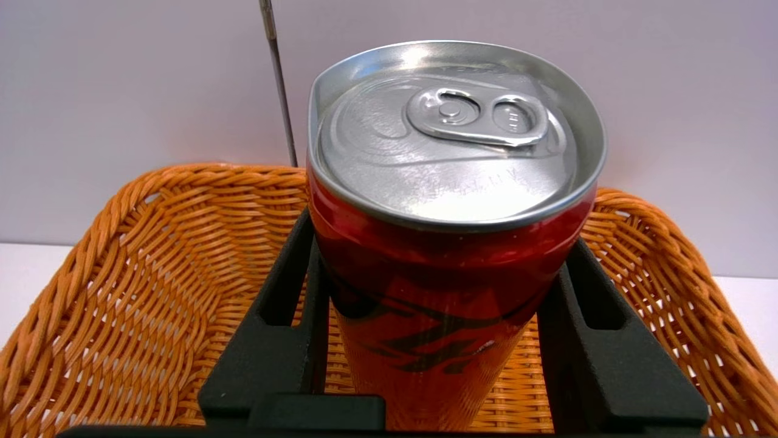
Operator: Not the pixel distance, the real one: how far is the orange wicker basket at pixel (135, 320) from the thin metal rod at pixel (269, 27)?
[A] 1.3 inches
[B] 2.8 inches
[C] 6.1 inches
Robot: C
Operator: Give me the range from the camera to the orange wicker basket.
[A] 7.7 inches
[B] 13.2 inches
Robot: A
